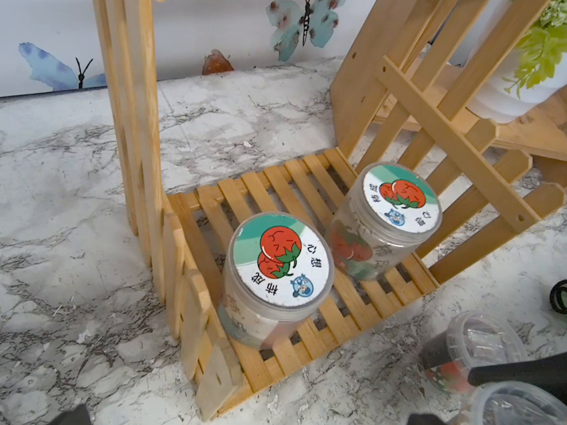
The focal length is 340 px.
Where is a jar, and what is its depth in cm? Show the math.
Position in the image: (277, 275)
Opposite edges: (223, 273), (329, 290)
Size in the image = sqrt((329 - 223)**2 + (290 - 273)**2) = 107 px
Physical size ~ 7.8 cm
Distance = focal length * physical size / size in the image = 340 * 7.8 / 107 = 24.8 cm
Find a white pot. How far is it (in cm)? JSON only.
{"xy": [502, 105], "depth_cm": 43.8}
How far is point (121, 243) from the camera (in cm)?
35.4
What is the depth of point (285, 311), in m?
0.236
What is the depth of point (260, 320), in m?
0.252
